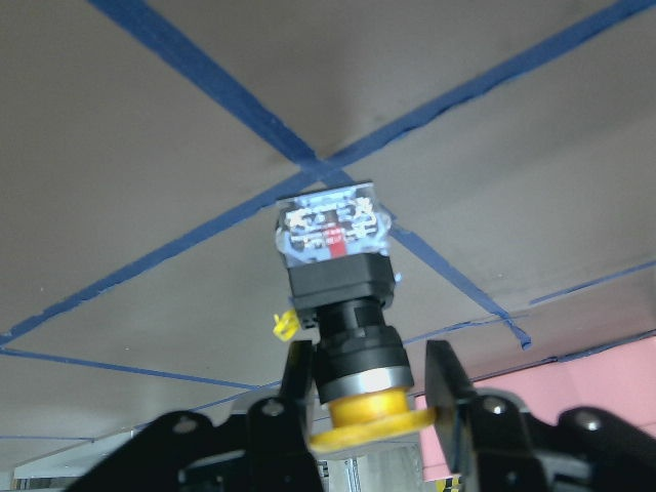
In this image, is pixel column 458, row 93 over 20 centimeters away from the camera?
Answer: No.
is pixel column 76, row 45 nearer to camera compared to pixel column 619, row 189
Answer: Yes.
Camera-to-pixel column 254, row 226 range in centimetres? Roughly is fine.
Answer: 21 centimeters.
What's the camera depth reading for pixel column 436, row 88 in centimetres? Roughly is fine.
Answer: 15 centimeters.
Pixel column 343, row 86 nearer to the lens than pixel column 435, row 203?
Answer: Yes.
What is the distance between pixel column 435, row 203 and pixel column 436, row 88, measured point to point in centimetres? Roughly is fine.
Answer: 7 centimeters.
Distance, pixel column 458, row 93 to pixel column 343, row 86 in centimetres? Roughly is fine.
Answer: 4 centimeters.
